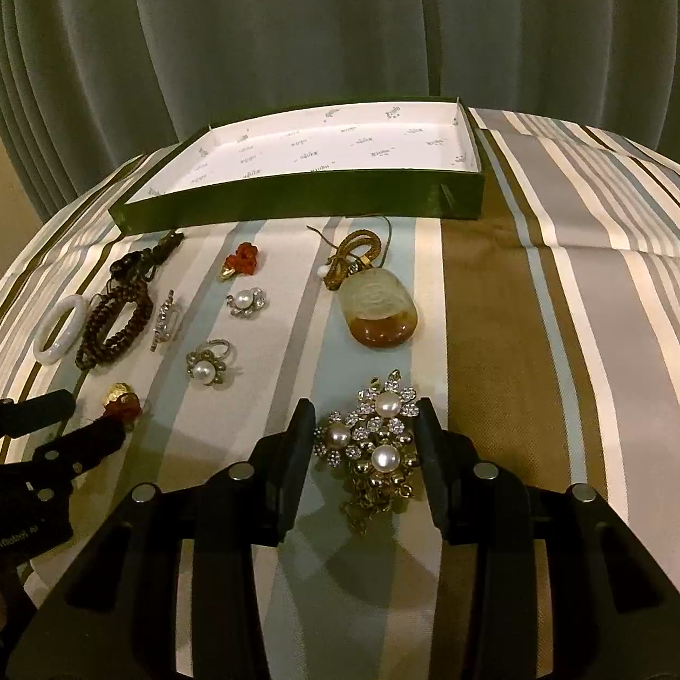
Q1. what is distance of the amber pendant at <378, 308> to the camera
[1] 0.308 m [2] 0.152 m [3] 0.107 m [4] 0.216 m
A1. 2

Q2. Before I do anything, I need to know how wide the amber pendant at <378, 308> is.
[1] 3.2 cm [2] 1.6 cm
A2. 1

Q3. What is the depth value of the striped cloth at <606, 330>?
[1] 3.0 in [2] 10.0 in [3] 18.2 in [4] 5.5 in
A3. 4

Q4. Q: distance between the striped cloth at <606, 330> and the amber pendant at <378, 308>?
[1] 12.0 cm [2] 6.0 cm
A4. 1

